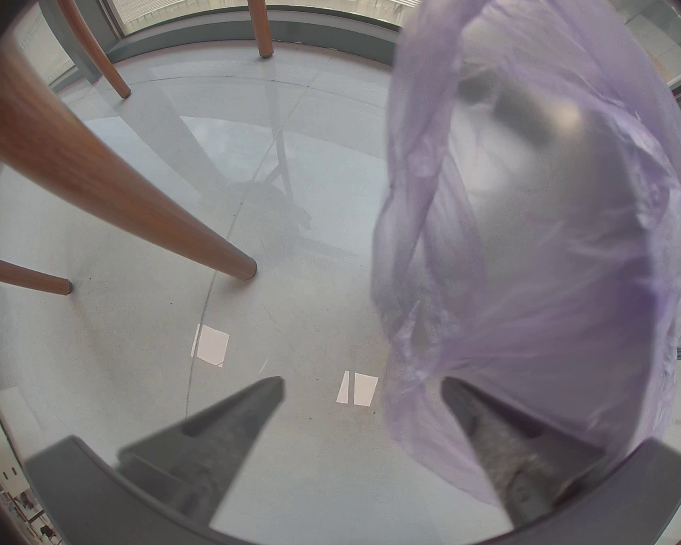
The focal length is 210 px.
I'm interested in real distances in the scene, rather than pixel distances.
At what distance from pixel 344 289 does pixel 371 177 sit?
0.515 ft

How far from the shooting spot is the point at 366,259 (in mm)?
259

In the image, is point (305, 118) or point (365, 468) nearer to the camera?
point (365, 468)

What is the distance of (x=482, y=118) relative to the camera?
0.312m

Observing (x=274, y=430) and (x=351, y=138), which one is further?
(x=351, y=138)

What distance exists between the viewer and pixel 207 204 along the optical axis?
0.248 metres

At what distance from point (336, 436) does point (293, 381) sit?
9.4 centimetres

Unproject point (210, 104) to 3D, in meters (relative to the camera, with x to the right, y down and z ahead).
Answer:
(-0.222, -0.280, 0.266)

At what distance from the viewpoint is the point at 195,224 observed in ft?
0.400

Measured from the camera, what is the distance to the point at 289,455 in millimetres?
220

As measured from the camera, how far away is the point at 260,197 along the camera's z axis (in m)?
0.256

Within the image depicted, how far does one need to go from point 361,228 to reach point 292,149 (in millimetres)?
149

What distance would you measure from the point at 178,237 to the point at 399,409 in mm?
296

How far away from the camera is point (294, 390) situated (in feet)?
0.763

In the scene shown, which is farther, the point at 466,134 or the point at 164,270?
the point at 466,134

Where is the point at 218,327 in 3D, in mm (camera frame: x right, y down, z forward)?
(-149, 65, 233)

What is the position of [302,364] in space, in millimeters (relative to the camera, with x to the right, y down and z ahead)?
(-46, 109, 238)

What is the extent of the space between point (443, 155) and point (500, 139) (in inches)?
7.02

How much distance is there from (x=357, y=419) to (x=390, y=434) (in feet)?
0.181

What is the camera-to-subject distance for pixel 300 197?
260mm

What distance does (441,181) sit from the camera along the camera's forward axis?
0.284 meters
